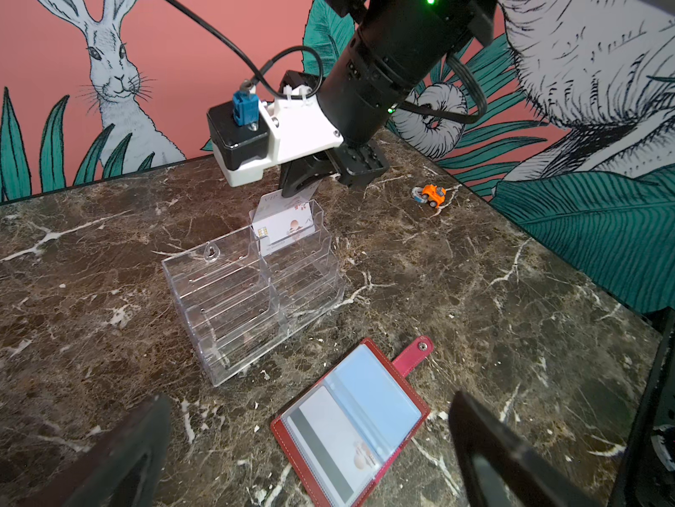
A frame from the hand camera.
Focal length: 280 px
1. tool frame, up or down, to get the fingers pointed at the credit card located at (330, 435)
down
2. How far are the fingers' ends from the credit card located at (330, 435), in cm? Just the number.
24
